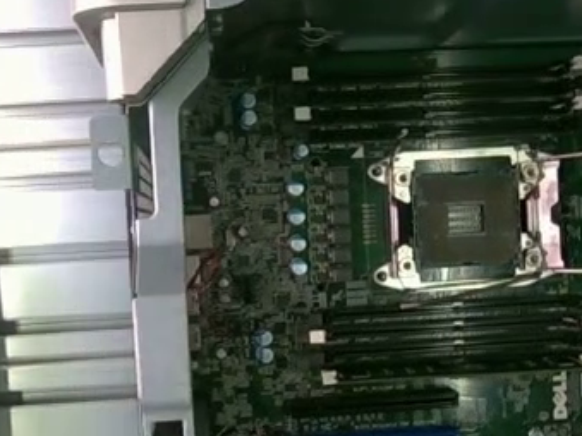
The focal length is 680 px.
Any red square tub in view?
Nope.

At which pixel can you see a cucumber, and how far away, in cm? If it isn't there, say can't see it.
can't see it

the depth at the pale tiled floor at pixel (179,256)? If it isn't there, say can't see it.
can't see it

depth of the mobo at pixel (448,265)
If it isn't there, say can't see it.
Approx. 37.1 cm.

